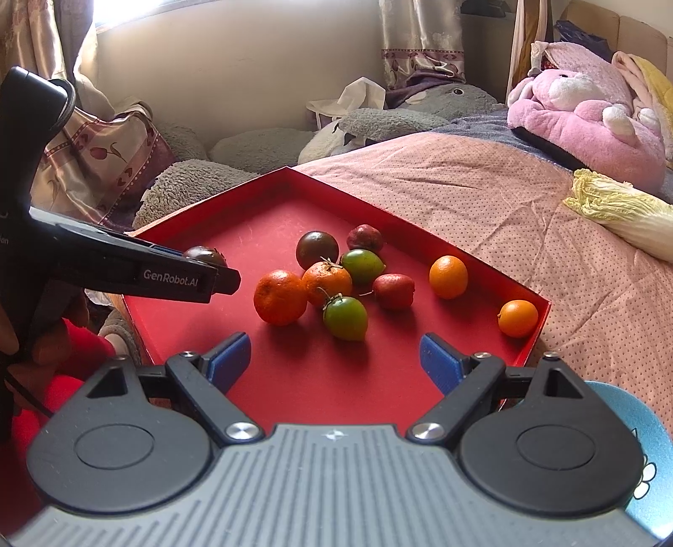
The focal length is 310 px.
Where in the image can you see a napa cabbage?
(622, 216)

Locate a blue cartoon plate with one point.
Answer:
(643,438)

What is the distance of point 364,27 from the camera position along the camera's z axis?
3.944ft

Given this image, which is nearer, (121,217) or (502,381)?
(502,381)

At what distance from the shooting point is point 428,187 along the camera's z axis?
1.291 feet

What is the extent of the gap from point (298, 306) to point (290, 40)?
130.5cm

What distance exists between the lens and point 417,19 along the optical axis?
1.126 m

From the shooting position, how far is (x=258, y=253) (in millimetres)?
305

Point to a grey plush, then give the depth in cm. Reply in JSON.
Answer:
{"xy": [378, 122], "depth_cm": 84.2}

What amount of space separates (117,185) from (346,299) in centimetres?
84.0

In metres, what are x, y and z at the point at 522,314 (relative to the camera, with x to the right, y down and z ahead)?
(0.142, 0.039, 0.208)

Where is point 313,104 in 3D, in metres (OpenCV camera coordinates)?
(-0.100, -0.712, 1.281)

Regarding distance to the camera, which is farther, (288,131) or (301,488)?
(288,131)

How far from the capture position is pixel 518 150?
479 mm

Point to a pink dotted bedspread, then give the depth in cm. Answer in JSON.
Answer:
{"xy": [483, 202], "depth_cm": 36.3}

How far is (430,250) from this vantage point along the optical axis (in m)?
0.277

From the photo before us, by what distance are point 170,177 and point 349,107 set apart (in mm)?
746

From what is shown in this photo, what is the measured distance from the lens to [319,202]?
0.358 meters

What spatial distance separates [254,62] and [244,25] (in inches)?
6.65

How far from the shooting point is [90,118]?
579mm

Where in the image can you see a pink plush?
(589, 113)

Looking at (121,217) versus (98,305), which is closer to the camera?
(98,305)
